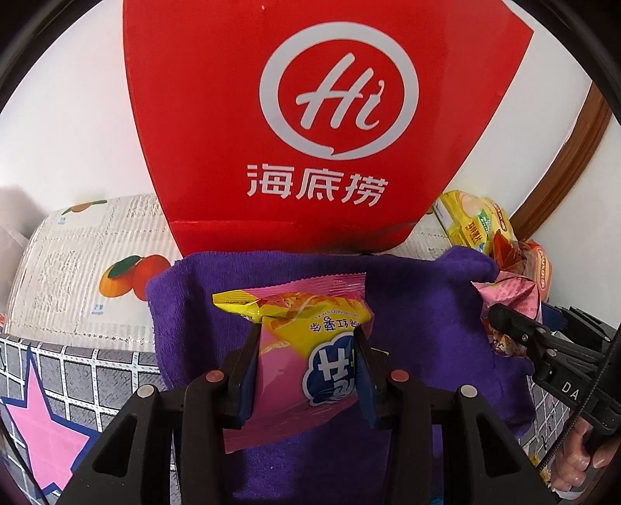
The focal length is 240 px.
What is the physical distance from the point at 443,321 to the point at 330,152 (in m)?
0.189

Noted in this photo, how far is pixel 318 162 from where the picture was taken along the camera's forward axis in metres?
0.133

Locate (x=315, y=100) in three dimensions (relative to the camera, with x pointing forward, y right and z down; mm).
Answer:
(96, 5, -84)

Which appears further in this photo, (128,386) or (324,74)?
(128,386)

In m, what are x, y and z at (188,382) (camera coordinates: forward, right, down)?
(0.121, -0.072, 0.069)

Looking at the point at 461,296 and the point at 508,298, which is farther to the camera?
the point at 461,296

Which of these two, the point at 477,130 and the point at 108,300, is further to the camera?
the point at 108,300

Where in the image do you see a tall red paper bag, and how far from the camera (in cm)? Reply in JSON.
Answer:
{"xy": [330, 117], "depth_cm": 10.6}

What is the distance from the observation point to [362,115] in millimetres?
105

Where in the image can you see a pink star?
(47, 424)

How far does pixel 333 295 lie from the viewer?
0.407 ft

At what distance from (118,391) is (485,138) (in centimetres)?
51.6

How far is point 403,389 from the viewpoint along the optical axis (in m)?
0.066

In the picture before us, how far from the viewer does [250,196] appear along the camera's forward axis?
0.153 m

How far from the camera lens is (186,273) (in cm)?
15.7

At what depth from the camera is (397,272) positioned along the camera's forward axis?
0.654 feet

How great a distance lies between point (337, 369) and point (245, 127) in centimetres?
12.5

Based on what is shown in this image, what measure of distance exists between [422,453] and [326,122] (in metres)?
0.142

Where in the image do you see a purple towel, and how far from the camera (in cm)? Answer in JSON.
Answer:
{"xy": [419, 311], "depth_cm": 20.5}

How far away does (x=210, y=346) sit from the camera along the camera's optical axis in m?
0.156
